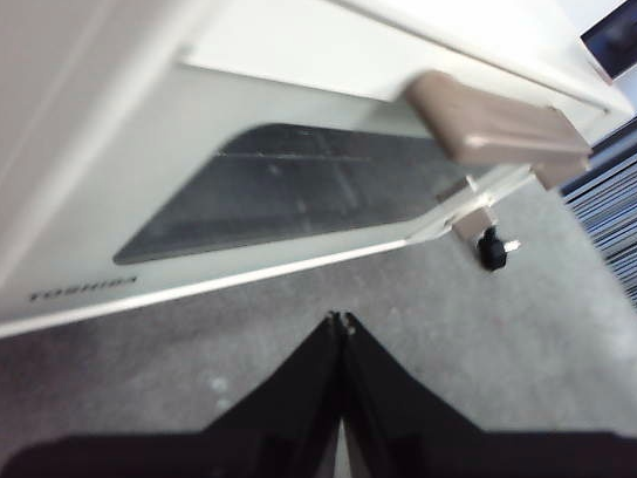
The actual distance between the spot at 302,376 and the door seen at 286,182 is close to 108 mm.
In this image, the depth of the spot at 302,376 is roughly 97 mm.
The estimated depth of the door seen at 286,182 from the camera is 195 mm.
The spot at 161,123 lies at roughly 125 mm from the camera.
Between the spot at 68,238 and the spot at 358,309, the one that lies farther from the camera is the spot at 358,309.
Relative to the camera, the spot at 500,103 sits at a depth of 183 mm.
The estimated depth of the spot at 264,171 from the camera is 178 mm.
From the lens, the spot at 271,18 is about 105 mm away.
